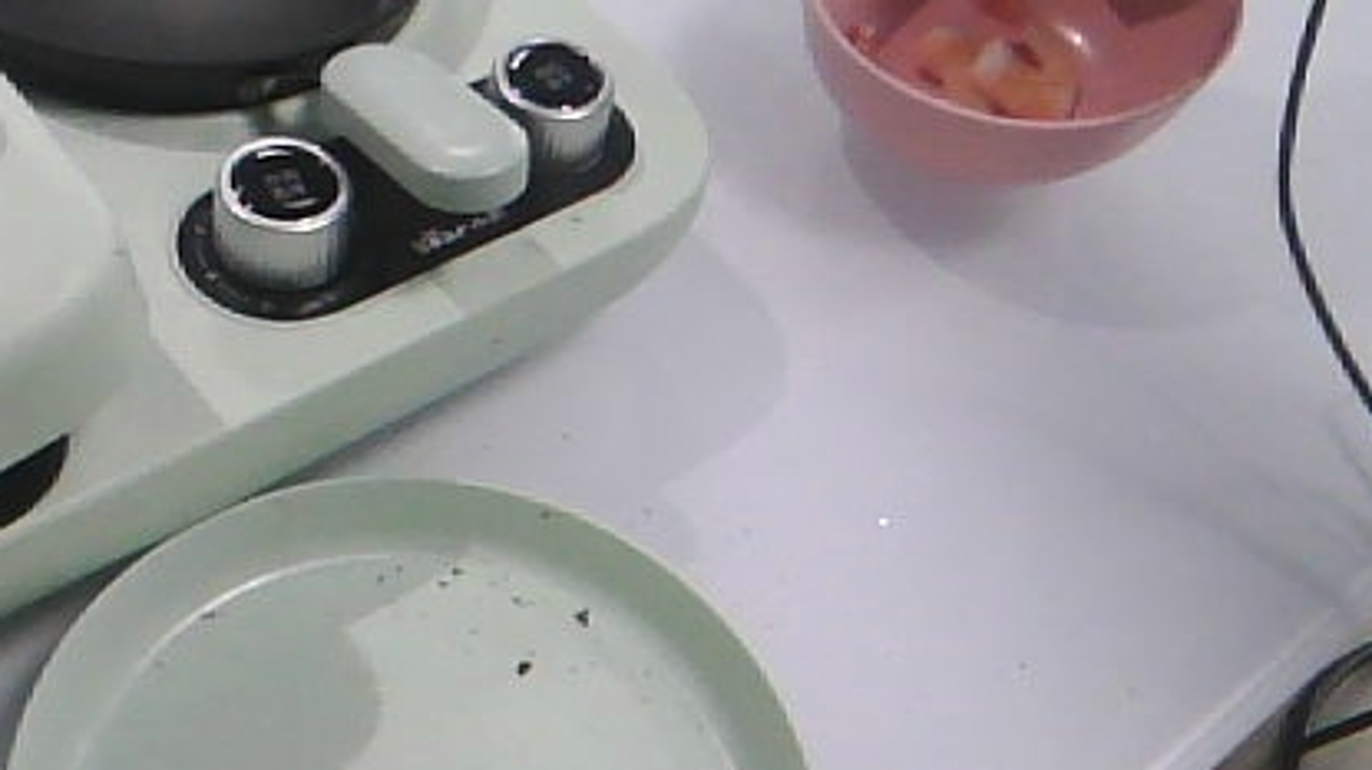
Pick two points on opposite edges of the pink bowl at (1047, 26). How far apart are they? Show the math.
Actual size ≈ 12.8 cm
Opposite edges: (808, 26), (1234, 26)
Size in the image = 1234 − 808 = 426 px
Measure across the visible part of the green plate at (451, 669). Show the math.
Actual size ≈ 18.4 cm
Opposite edges: (15, 755), (801, 759)
Size in the image = √((801 − 15)² + (759 − 755)²) = 786 px
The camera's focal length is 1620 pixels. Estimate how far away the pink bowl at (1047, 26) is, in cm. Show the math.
Distance from the camera = focal length × actual size ÷ size in the image = 1620 × 12.8 ÷ 426 = 48.7 cm
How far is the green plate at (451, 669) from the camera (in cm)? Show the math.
Distance from the camera = focal length × actual size ÷ size in the image = 1620 × 18.4 ÷ 786 = 37.9 cm
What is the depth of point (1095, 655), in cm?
44.1
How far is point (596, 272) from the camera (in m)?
0.429
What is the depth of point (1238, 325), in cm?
52.3
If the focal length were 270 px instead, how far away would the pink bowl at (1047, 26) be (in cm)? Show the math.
Distance from the camera = focal length × actual size ÷ size in the image = 270 × 12.8 ÷ 426 = 8.1 cm
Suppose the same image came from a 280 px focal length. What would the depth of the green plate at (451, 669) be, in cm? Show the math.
Distance from the camera = focal length × actual size ÷ size in the image = 280 × 18.4 ÷ 786 = 6.6 cm
